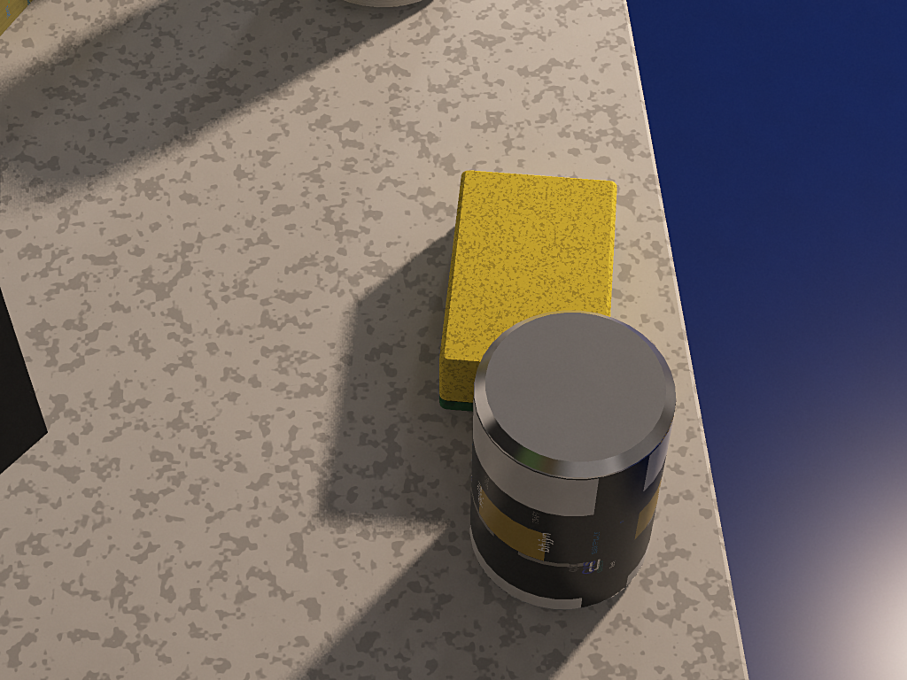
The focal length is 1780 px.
- How much more depth does the sponge at pixel (521, 263) have than the spot at pixel (552, 320)?
a: 16.7 cm
b: 4.7 cm
c: 7.2 cm
d: 11.0 cm
- d
- Which is closest to the camera between the spot at pixel (403, 669) and the spot at pixel (32, 256)?
a: the spot at pixel (32, 256)
b: the spot at pixel (403, 669)
- b
- How far would I have to move to get from the can at pixel (568, 457) to the sponge at pixel (521, 263) in a straight line?
a: 7.9 cm
b: 16.3 cm
- b
- The spot at pixel (531, 676) and the spot at pixel (392, 276): which of them is farther from the lens?
a: the spot at pixel (392, 276)
b: the spot at pixel (531, 676)
- a
- If I'm looking through this camera, how far away is the can at pixel (568, 457)?
a: 63.1 cm
b: 97.1 cm
c: 41.0 cm
- a
- How far off is the spot at pixel (585, 504) from whoever took this picture?
a: 7.5 cm
b: 31.5 cm
c: 64.6 cm
d: 15.4 cm
- c
- distance from camera to the spot at pixel (560, 420)?
a: 41.7 cm
b: 64.0 cm
c: 98.2 cm
- b
